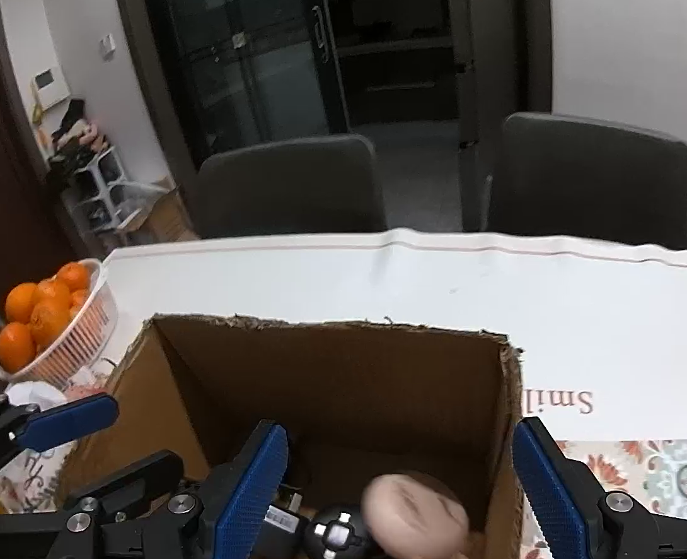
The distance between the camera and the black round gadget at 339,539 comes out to 212 millimeters.
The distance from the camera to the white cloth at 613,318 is 335 millimeters.
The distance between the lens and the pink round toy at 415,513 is 192 millimeters.
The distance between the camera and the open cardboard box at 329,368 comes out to 222 millimeters.
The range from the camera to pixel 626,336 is 312 millimeters.
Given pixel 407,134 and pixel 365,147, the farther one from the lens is pixel 407,134.
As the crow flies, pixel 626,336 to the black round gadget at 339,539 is 329 millimeters.
